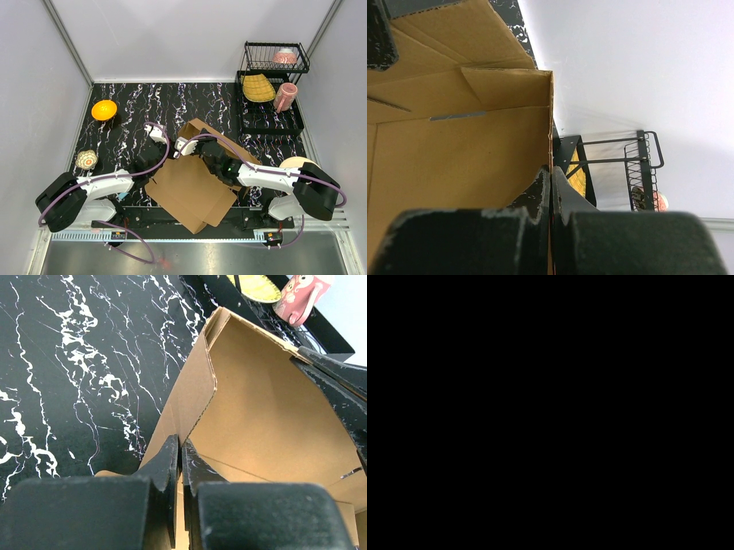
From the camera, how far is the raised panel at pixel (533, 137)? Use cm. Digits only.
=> 19.2
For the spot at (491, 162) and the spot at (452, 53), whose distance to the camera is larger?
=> spot at (491, 162)
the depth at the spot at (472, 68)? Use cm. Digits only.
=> 14.1
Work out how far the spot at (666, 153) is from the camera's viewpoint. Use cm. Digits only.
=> 62.1
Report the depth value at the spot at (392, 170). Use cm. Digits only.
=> 20.9
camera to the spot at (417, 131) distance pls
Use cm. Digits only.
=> 21.4
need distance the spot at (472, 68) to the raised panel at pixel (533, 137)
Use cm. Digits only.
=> 7.5
